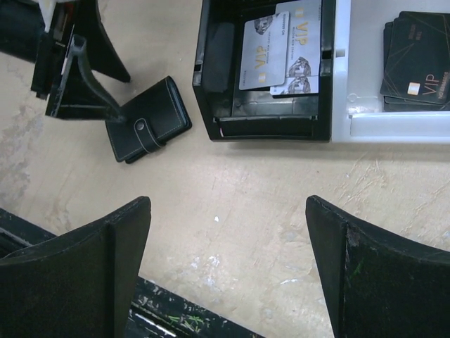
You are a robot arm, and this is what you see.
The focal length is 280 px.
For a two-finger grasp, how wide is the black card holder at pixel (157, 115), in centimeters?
10.8 cm
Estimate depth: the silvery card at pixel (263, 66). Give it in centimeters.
30.5 cm
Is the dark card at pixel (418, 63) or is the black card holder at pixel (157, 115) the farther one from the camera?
The black card holder
